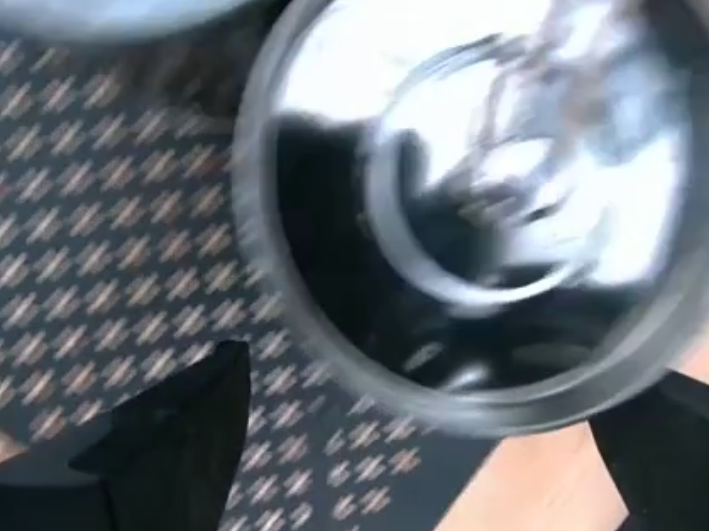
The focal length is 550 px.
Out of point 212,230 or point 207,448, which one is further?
point 212,230

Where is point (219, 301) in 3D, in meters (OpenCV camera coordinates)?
(-0.040, 0.011, 0.164)

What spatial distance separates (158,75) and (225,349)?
3.59 inches

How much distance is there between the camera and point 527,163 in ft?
0.27

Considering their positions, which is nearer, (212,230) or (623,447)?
(623,447)

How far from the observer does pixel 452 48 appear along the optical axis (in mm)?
79

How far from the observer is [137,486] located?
64 millimetres

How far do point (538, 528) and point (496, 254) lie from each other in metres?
0.32

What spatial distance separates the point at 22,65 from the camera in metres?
0.15

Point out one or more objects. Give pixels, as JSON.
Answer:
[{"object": "tray mesh", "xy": [12, 220]}]

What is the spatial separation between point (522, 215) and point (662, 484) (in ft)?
0.15

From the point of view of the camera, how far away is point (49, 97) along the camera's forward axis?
0.500 feet

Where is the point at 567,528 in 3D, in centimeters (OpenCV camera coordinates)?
(13.7, 16.9, 34.2)

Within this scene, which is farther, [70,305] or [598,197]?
[70,305]

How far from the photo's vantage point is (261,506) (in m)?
0.17

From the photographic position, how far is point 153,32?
73 millimetres

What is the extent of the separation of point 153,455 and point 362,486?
122mm

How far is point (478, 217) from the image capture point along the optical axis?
86 millimetres
